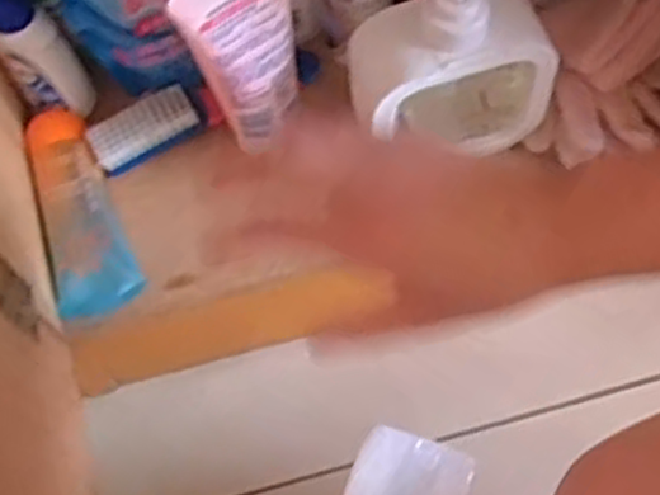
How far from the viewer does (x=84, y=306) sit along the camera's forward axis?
1.866 ft

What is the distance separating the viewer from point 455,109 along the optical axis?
58.9cm

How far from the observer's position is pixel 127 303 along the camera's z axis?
57.1 cm

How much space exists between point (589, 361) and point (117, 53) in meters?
0.394

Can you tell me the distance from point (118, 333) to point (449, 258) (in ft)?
0.940

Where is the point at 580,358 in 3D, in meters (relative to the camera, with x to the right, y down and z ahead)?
(0.186, 0.082, 0.675)

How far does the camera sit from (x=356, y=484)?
0.445 metres

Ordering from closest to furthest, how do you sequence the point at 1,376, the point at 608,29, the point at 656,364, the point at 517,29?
the point at 1,376
the point at 517,29
the point at 608,29
the point at 656,364

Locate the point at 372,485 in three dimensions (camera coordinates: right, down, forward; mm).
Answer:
(21, 115, 444)

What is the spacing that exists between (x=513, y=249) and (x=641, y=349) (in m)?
0.342

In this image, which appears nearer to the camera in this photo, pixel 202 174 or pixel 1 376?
pixel 1 376

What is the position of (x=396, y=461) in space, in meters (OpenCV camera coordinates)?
(0.033, 0.105, 0.449)

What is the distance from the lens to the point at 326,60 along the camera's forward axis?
2.045ft

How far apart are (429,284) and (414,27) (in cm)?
17.5

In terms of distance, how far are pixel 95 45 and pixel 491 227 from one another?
30.7 cm

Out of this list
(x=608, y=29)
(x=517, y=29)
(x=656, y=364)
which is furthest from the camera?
(x=656, y=364)

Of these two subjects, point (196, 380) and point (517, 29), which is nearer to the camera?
point (517, 29)

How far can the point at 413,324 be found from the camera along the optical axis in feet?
1.300

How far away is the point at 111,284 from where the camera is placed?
57.3 cm

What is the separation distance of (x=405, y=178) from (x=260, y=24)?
17.7 cm

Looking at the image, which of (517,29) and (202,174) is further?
(202,174)

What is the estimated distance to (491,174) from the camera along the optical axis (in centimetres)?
37.6

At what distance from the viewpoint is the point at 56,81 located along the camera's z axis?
22.86 inches
